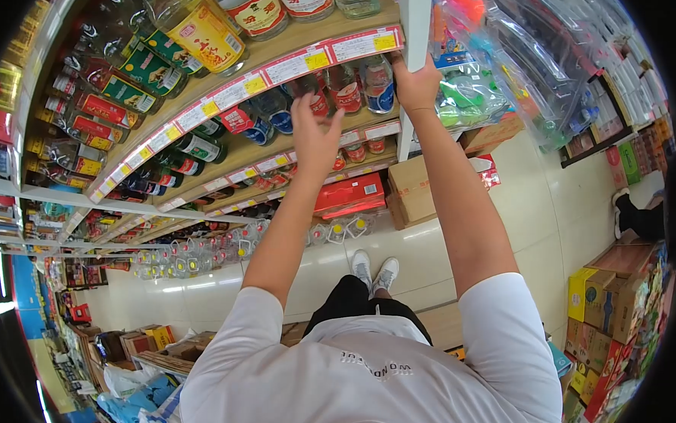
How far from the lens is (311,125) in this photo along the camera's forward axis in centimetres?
35.5

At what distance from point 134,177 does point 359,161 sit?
785 millimetres

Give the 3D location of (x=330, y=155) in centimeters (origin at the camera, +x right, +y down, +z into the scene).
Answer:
(-1.2, -9.4, 38.4)

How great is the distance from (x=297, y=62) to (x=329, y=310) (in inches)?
30.49

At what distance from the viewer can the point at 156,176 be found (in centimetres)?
58.9

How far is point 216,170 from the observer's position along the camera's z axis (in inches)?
24.47

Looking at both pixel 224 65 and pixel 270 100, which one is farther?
pixel 270 100

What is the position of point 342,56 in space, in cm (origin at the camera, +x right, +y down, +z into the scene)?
(0.8, -20.8, 26.5)

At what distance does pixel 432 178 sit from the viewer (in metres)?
0.34

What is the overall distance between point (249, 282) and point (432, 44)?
2.006 ft

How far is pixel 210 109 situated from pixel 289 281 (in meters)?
0.32

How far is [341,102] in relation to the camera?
0.48 meters

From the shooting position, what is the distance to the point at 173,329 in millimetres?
1887

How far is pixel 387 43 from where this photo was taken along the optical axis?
251 mm

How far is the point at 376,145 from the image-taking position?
0.74 meters

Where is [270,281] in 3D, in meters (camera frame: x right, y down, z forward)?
(-0.114, 0.120, 0.372)

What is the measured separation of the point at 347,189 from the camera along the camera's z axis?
3.137 ft

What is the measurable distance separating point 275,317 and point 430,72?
0.46 metres

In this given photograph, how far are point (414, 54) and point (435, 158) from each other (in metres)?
0.16
